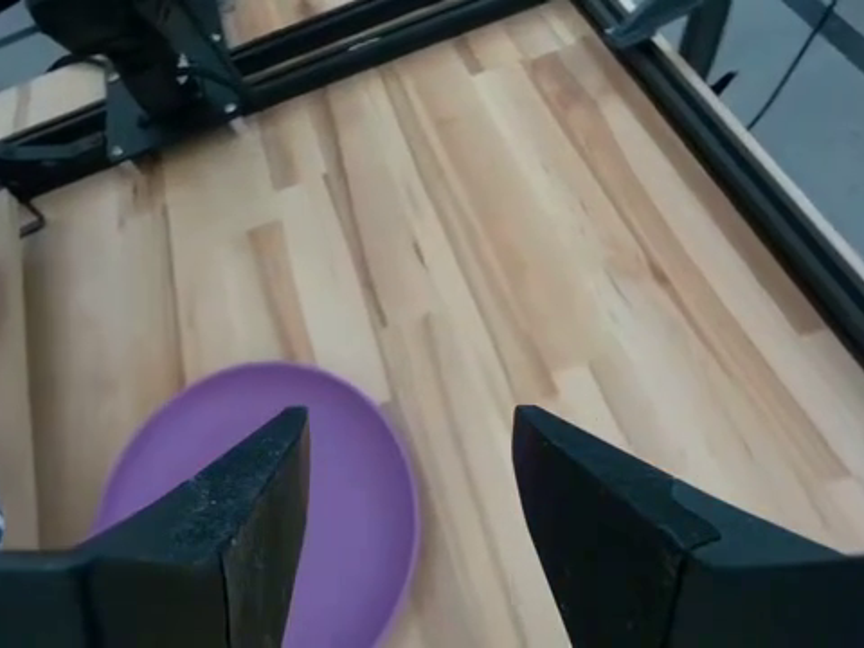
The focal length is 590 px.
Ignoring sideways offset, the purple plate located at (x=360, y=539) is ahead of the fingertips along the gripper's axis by 17.0 centimetres.
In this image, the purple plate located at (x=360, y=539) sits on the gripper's left.
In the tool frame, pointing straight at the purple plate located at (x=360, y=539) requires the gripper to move down.
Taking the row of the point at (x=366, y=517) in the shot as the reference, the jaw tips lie above it.
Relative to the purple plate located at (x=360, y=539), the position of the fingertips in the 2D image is higher.
